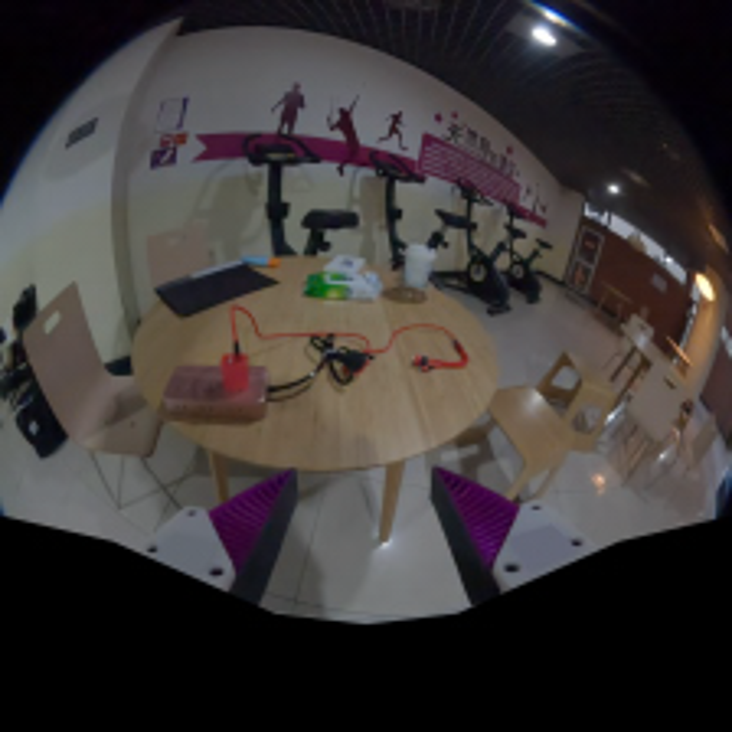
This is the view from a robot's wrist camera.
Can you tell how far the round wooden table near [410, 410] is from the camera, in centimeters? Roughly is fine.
~44 centimeters.
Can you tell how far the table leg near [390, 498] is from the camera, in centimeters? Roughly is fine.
~79 centimeters.
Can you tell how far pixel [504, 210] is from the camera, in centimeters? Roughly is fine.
~365 centimeters.
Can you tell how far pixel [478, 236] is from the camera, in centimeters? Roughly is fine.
~362 centimeters.
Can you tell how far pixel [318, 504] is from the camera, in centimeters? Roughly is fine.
~105 centimeters.
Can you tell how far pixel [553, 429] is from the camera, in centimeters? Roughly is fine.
~93 centimeters.
